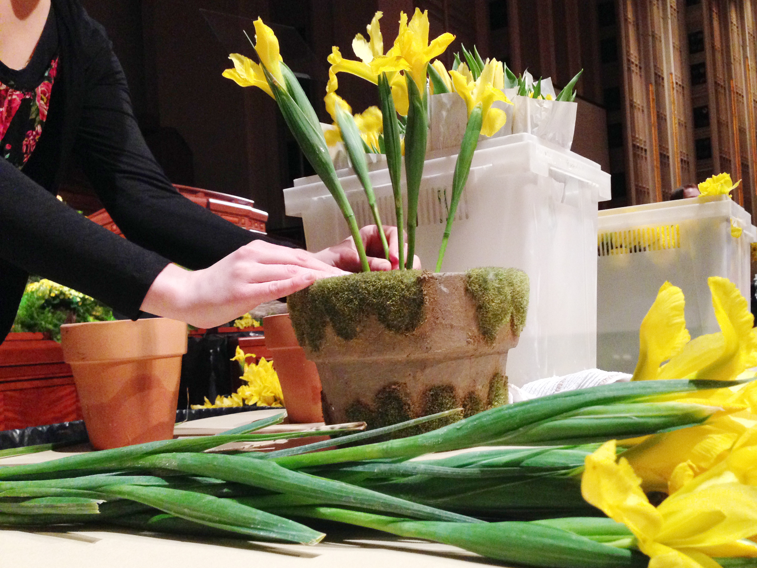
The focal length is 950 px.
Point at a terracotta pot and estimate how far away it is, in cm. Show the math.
Position in the image: (411, 341)
Opposite edges: (306, 352), (521, 328)
Size in pixels = sqrt((521 - 306)^2 + (352 - 328)^2) = 216 px
True size: about 20.1 cm
Distance = focal length * true size / size in pixels = 950 * 20.1 / 216 = 88.4 cm
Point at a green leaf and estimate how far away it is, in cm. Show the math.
Position in the image: (503, 422)
Opposite edges: (279, 463), (737, 384)
Size in pixels = sqrt((737 - 279)^2 + (463 - 384)^2) = 465 px
True size: about 30.8 cm
Distance = focal length * true size / size in pixels = 950 * 30.8 / 465 = 62.9 cm
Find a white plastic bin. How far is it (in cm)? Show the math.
Position in the image: (501, 232)
Opposite edges: (297, 180), (594, 278)
Size in pixels = sqrt((594 - 297)^2 + (278 - 180)^2) = 313 px
True size: about 39.8 cm
Distance = focal length * true size / size in pixels = 950 * 39.8 / 313 = 120.8 cm
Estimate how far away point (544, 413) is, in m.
0.62
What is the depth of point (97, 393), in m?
0.99
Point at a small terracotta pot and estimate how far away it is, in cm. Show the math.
Position in the image: (126, 378)
Opposite edges: (121, 321), (133, 443)
Size in pixels = sqrt((133 - 121)^2 + (443 - 321)^2) = 123 px
True size: about 12.8 cm
Distance = focal length * true size / size in pixels = 950 * 12.8 / 123 = 98.9 cm
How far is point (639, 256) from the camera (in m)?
1.50
